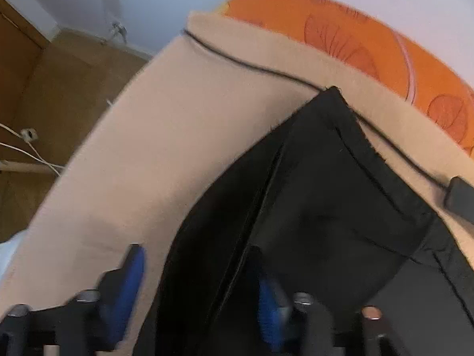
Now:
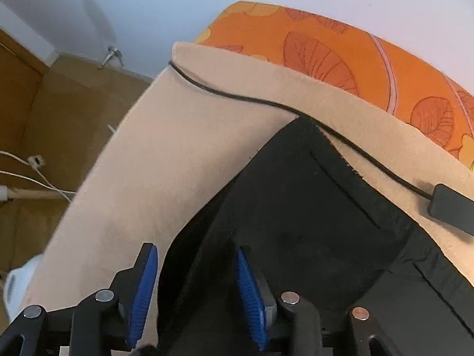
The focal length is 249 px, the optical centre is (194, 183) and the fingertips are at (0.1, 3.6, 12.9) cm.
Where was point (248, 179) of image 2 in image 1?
[271, 148]
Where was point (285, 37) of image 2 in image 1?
[306, 19]
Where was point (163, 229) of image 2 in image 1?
[169, 202]
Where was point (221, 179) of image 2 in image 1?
[239, 147]
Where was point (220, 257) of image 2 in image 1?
[237, 236]
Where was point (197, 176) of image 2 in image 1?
[211, 144]
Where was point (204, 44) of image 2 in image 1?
[222, 16]
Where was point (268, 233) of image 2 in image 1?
[289, 211]
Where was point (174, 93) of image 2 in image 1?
[188, 60]
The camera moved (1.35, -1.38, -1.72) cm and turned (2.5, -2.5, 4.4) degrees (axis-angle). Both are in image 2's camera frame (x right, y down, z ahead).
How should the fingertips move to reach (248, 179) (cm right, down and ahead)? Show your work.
Same point in image 1: (271, 148)
Lens distortion: small
With the camera's turn undone = (271, 148) rotated by (-2.5, 2.5, -4.4) degrees = (280, 152)
Shift in x = 280 - 248 = 32 px
Pixels from centre = 280 - 194 = 86 px
Depth = (focal length * move right - pixels from centre * move ahead) / shift = (249 * 1.35 - 86 * (-1.72)) / 32 = (336.15 - (-147.92)) / 32 = 484.07 / 32 = 15.1 cm
Right of the camera = (x - centre x) * depth / focal length = (248 - 194) * 15.1 / 249 = 3.3 cm
Down from the camera = (y - centre y) * depth / focal length = (179 - 183) * 15.1 / 249 = -0.2 cm
Offset = (right, down, depth) - fingertips = (3.3, -0.2, 15.1) - (0.1, 3.6, 12.9) = (3.2, -3.8, 2.2) cm
If I closed now, would that point be between the fingertips? no
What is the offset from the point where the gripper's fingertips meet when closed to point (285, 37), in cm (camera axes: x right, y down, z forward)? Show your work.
Same point in image 1: (306, 19)
Lens distortion: too large to triangulate
Estimated depth ~ 19.4 cm
Right of the camera ~ 8.7 cm
Down from the camera ~ -13.8 cm
Offset = (right, down, depth) - fingertips = (8.7, -13.8, 19.4) - (0.1, 3.6, 12.9) = (8.6, -17.4, 6.5) cm
If I closed now, would that point be between the fingertips? no
